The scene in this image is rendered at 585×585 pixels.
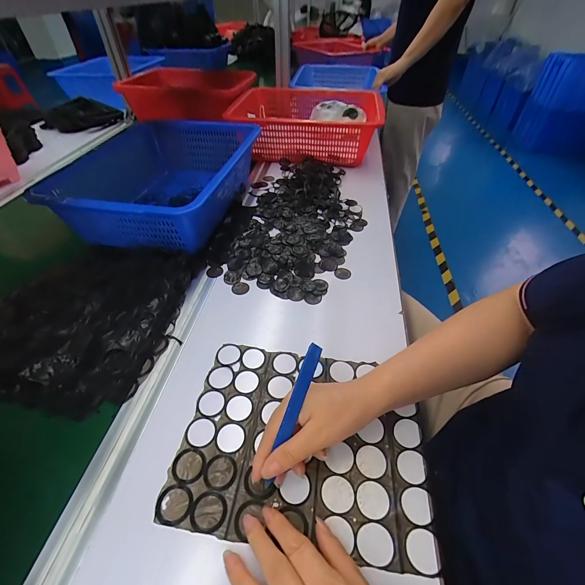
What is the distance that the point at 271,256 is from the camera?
20.66 inches

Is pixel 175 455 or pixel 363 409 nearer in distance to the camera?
pixel 363 409

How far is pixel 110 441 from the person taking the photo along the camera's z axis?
1.060 ft

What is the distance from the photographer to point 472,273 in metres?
1.581

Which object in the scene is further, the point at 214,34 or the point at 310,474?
the point at 214,34

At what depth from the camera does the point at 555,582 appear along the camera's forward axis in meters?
0.169

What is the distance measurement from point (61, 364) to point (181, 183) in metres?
0.487

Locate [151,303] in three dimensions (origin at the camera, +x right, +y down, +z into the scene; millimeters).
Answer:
(-212, 17, 451)

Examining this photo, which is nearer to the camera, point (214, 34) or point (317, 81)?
point (317, 81)

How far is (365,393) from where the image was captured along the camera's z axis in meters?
0.282

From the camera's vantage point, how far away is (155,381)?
1.212ft

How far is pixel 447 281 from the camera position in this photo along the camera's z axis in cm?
151.9

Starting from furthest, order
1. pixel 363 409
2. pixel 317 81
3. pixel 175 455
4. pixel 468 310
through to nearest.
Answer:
pixel 317 81, pixel 468 310, pixel 175 455, pixel 363 409

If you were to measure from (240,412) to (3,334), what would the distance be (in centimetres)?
35.0

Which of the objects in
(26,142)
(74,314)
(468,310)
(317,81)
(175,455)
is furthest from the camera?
(317,81)

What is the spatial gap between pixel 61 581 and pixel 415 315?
0.604 m

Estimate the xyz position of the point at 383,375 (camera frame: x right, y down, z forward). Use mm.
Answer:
(91, 82, 298)

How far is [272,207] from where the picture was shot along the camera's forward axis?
2.090ft

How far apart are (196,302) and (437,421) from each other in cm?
39.8

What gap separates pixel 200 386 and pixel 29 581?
0.205 meters

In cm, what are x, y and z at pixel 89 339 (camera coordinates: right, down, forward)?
(-27.3, 6.3, 40.2)

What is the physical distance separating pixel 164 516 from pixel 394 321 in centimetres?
35.5

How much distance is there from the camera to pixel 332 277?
19.69 inches
